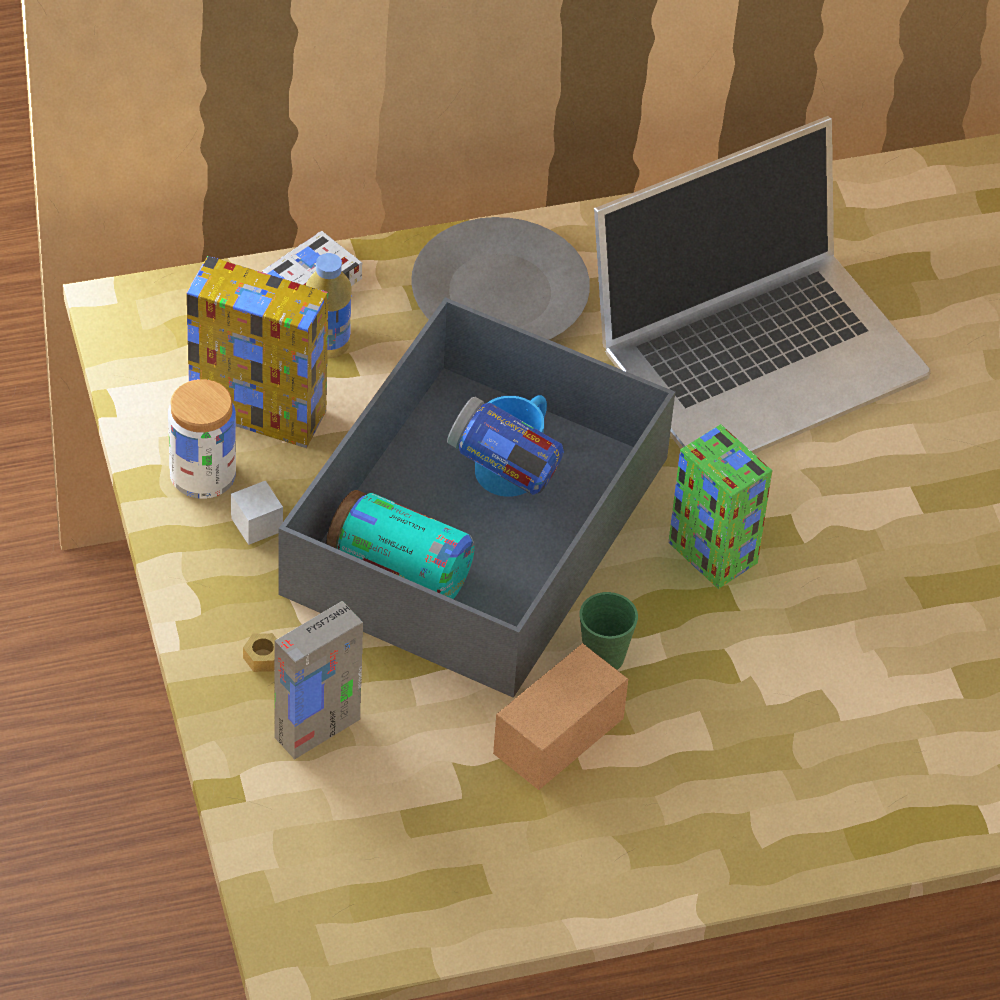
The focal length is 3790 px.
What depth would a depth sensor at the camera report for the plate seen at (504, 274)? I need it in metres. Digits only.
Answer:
4.63
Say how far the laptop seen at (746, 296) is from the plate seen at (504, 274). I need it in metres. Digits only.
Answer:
0.30
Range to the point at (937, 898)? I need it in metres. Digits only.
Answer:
4.85
